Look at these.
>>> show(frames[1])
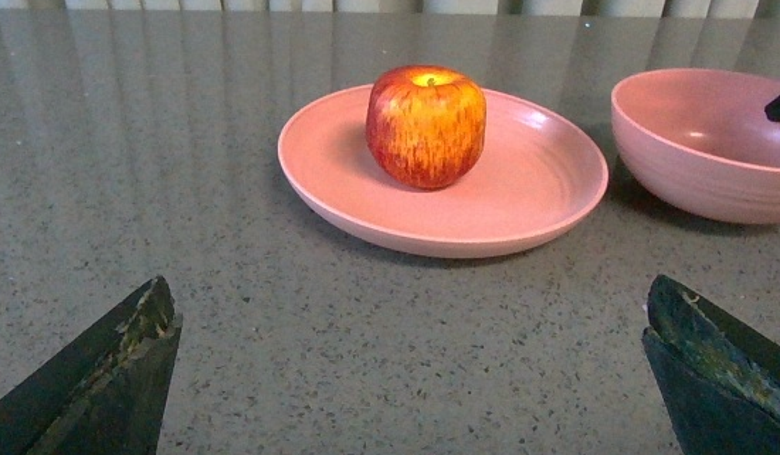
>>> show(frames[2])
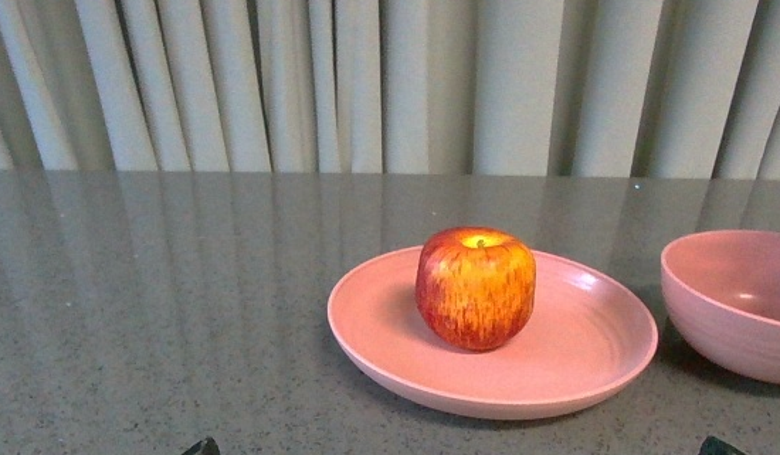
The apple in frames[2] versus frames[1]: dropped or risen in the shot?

dropped

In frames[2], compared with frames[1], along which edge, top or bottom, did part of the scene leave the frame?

bottom

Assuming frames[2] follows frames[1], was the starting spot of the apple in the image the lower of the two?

no

